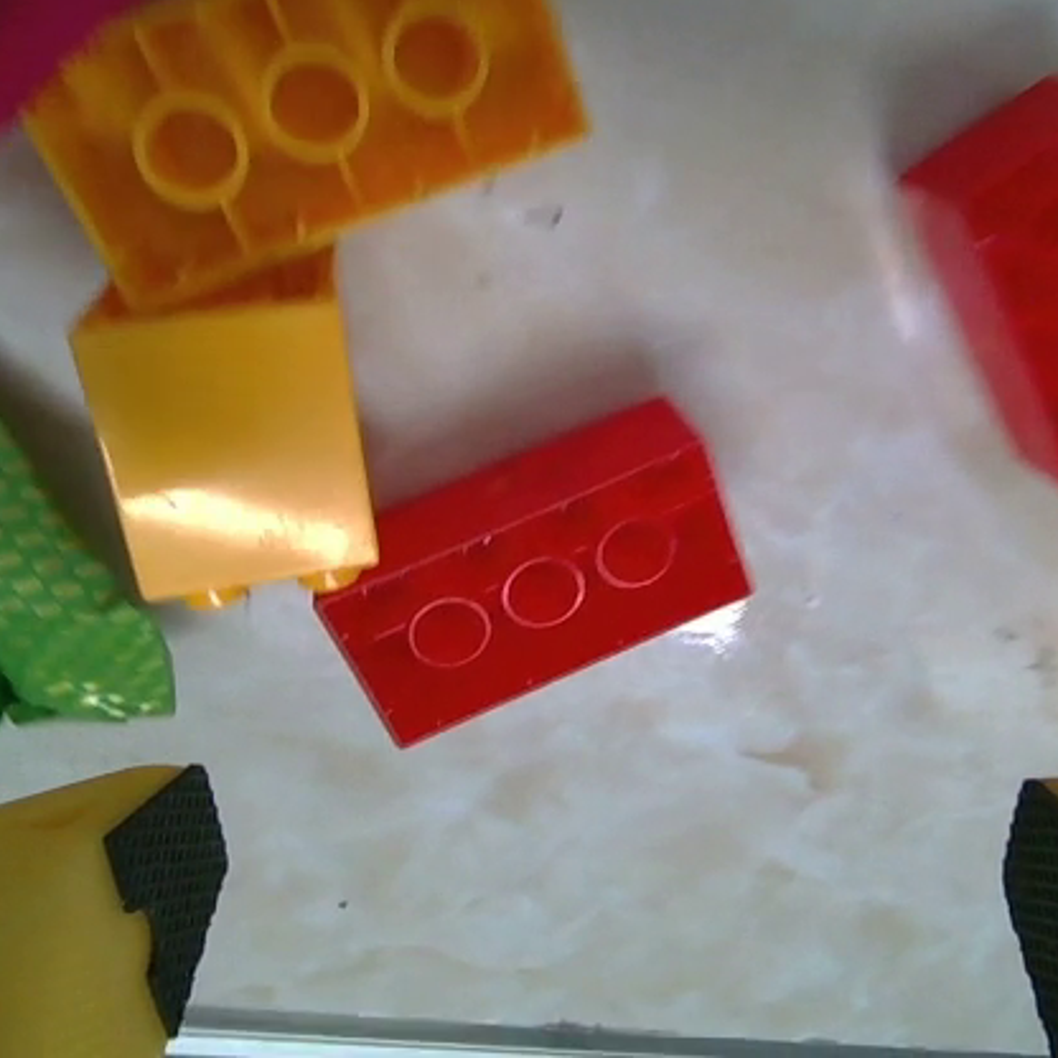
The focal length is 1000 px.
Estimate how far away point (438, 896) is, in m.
0.21
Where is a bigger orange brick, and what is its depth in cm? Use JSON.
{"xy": [306, 92], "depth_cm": 12.2}
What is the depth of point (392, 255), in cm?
15.3
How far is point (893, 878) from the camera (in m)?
0.24
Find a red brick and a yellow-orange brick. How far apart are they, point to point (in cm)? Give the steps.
Red brick: pixel (535, 573), depth ≈ 15.7 cm
Yellow-orange brick: pixel (225, 448), depth ≈ 12.7 cm
Offset in the image plane ≈ 4.2 cm
Depth offset = 15.7 - 12.7 = 3.0 cm
Distance = √(offset in the image plane² + depth offset²) = √(4.2² + 3.0²) = 5.2 cm
